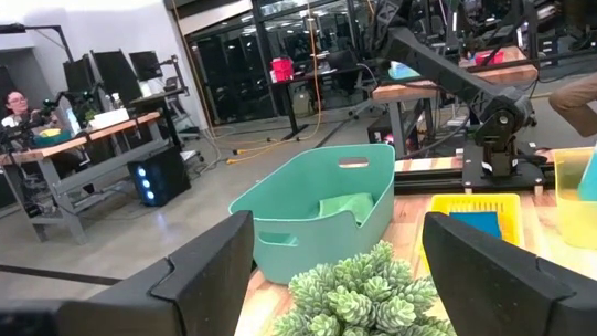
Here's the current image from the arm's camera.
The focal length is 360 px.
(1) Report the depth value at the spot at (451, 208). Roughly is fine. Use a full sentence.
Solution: In camera coordinates, the spot at (451, 208) has a depth of 52 cm.
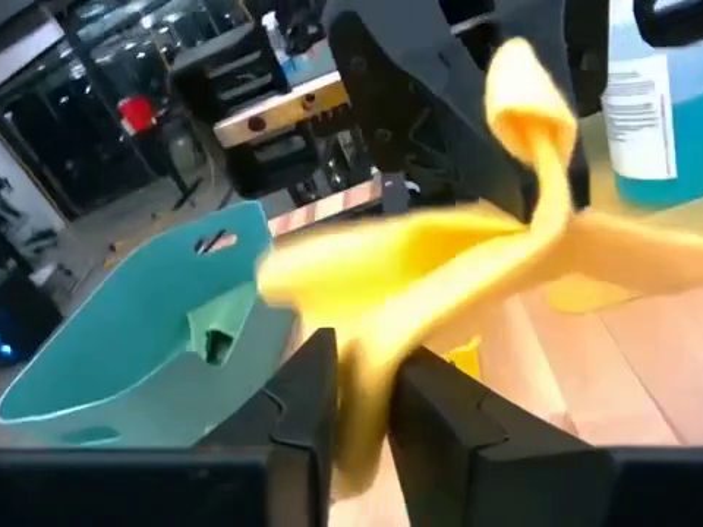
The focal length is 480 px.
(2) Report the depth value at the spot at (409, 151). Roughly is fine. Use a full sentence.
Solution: In camera coordinates, the spot at (409, 151) has a depth of 16 cm.
